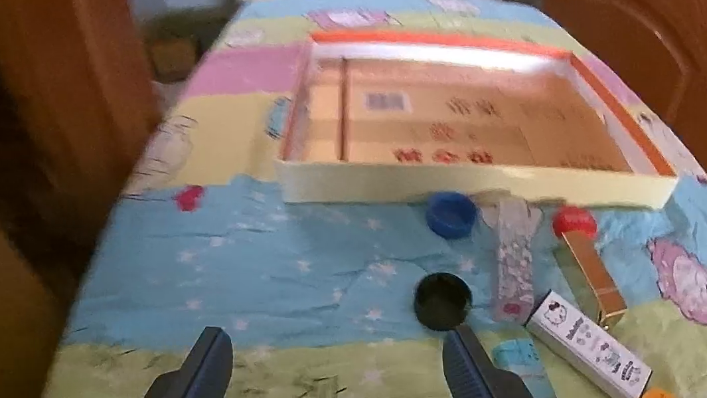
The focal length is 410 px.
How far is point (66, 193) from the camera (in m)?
0.22
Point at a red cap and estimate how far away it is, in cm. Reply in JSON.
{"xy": [569, 216], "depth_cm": 23.3}
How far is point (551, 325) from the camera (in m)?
0.18
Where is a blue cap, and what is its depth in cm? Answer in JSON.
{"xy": [451, 210], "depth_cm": 24.3}
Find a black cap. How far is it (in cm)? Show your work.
Position in the image: (441, 298)
Endpoints: (442, 272), (442, 330)
Apparent size = 330 − 272 = 58 px
Physical size ≈ 3.0 cm
Distance = focal length × physical size / apparent size = 410 × 3.0 / 58 = 21.2 cm
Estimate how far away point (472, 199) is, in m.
0.25
